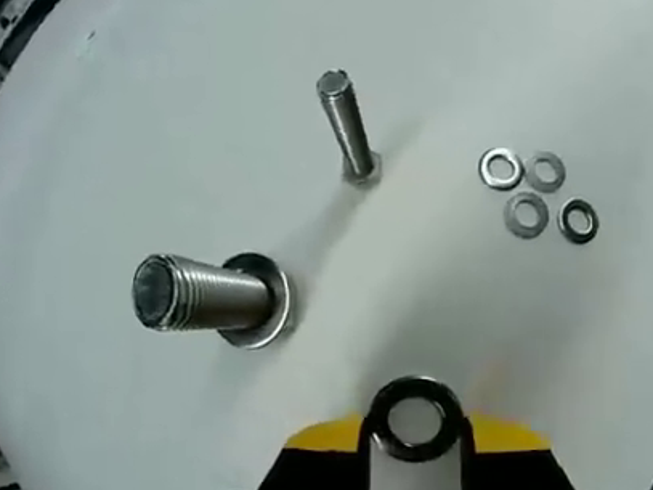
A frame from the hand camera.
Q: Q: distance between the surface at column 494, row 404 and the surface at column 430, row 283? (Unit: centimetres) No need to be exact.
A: 5 centimetres or so.
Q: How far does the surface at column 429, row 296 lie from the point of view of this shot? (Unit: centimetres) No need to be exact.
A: It's roughly 12 centimetres from the lens.
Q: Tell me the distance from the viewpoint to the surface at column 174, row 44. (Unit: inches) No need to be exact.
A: Estimated at 8 inches.
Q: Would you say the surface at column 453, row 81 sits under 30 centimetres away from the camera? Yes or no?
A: yes
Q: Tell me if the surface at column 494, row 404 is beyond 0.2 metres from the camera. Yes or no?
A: no
